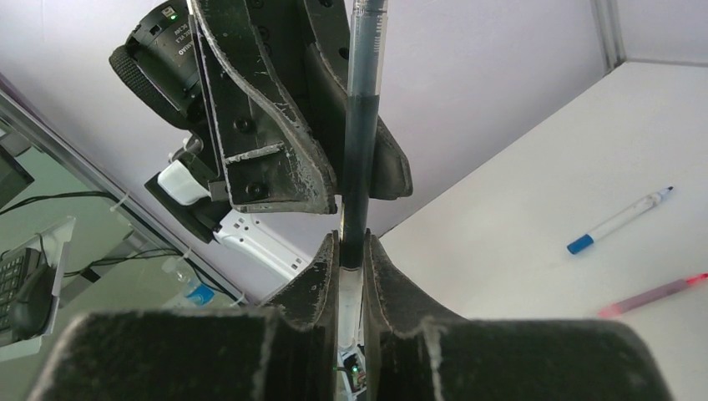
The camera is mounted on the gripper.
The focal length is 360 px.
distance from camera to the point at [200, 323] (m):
0.033
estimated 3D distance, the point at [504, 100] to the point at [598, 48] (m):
0.251
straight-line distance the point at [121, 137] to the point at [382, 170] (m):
0.671
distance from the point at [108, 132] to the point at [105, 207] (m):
0.136
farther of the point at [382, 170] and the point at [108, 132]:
point at [108, 132]
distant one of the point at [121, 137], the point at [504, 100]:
point at [504, 100]
